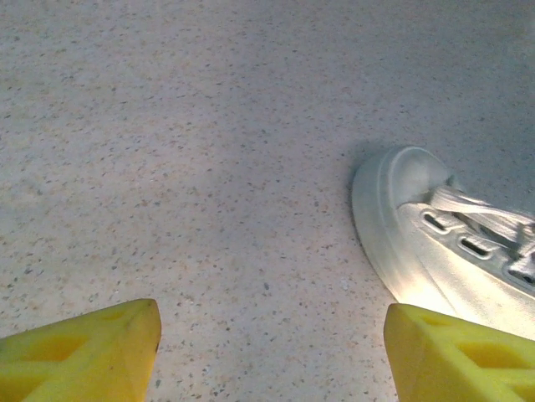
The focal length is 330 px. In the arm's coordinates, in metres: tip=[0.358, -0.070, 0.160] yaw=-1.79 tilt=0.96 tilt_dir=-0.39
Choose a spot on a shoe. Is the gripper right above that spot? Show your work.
Shoe: pixel (452, 255)
Going straight down, the gripper lands at: (219, 346)
Gap right in the picture ≈ 0.156 m
Gap up in the picture ≈ 0.060 m
Picture right, in the arm's axes = (cos(yaw), sin(yaw)) = (cos(-1.79), sin(-1.79)) = (-0.217, -0.976)
Picture up, in the arm's axes = (-sin(yaw), cos(yaw)) = (0.976, -0.217)
Move = gap right * picture right + gap up * picture up = 0.156 * (-0.217, -0.976) + 0.060 * (0.976, -0.217) = (0.025, -0.165) m
Target = tip + move = (0.358, -0.070) + (0.025, -0.165) = (0.383, -0.235) m
Length of the move = sqrt(0.025^2 + (-0.165)^2) = 0.167 m
Lined up (within 0.02 m)? 0.167 >= 0.02, so no
